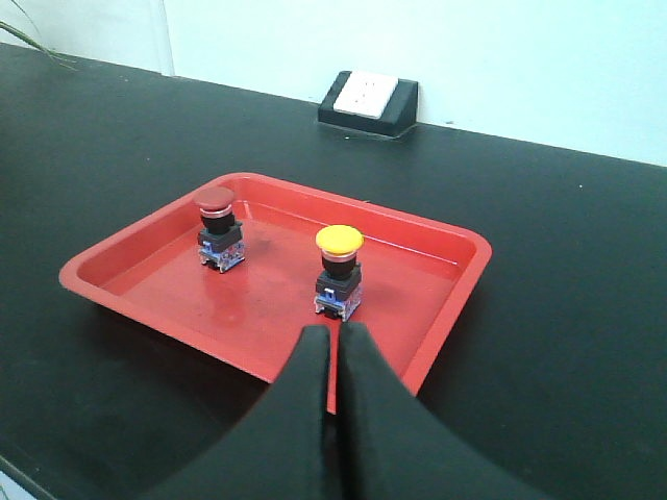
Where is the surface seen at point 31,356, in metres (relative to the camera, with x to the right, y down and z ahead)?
(-0.239, 0.098, 0.415)

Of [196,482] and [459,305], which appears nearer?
[196,482]

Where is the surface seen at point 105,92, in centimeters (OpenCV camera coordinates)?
(-44.3, -28.1, 102.3)

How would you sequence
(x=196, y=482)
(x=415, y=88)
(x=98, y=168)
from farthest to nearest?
(x=415, y=88) → (x=98, y=168) → (x=196, y=482)

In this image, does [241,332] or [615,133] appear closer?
[241,332]

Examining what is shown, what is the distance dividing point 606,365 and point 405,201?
0.982 feet

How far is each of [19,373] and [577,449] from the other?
40.9cm

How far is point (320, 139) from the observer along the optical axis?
81.9 cm

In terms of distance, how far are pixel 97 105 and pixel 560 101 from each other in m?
0.79

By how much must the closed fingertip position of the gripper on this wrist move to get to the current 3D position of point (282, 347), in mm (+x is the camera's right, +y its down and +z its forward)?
(-39, 62, 298)

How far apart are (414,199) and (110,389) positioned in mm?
405

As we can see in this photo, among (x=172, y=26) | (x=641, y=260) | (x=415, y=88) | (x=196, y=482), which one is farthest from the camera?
(x=172, y=26)

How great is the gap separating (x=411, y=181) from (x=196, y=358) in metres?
0.39

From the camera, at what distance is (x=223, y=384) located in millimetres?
389

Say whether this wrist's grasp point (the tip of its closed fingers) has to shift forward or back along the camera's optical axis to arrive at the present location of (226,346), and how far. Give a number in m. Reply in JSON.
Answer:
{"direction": "forward", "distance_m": 0.259}

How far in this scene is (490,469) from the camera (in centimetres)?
6.6

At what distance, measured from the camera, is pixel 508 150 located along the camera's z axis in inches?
30.71

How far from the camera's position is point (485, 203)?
2.093 feet

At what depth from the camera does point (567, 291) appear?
0.49 m

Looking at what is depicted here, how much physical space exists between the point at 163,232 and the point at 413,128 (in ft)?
1.56

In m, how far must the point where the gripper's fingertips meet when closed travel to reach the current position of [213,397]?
0.29

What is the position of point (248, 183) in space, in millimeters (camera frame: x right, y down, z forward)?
(-100, -61, 622)

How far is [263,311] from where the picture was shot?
45.6 centimetres

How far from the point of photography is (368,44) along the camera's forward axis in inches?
34.30

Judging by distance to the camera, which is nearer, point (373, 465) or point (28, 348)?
point (373, 465)

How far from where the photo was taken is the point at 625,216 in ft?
2.01

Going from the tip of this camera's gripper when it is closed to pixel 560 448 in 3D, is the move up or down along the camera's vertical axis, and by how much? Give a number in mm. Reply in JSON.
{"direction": "down", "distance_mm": 112}
